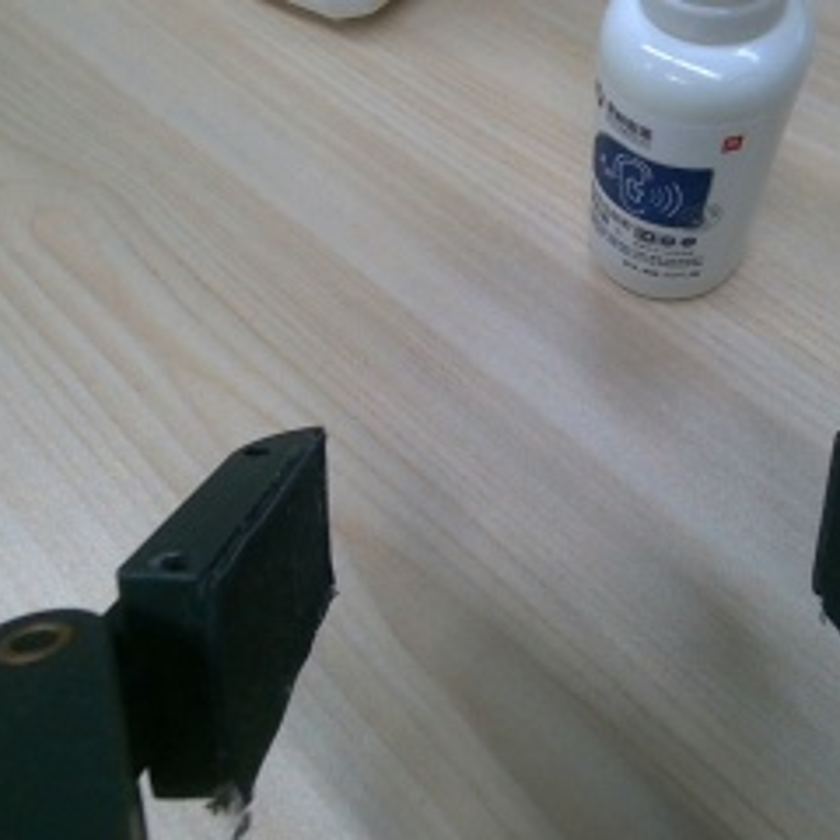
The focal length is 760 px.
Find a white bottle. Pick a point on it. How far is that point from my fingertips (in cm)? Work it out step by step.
Where the fingertips would meet: at (559, 464), depth ≈ 11.2 cm
White bottle: at (705, 61), depth ≈ 10.2 cm
Ahead = object depth - fingertip depth = 10.2 - 11.2 = -1.0 cm
Right of the fingertips ≈ 1.9 cm
Down from the fingertips ≈ -5.5 cm
Total distance = sqrt(ahead^2 + right^2 + down^2) = sqrt((-1.0)^2 + 1.9^2 + (-5.5)^2) = 5.9 cm
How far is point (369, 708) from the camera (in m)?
0.12
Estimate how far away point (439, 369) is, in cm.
14.3
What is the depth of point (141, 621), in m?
0.06
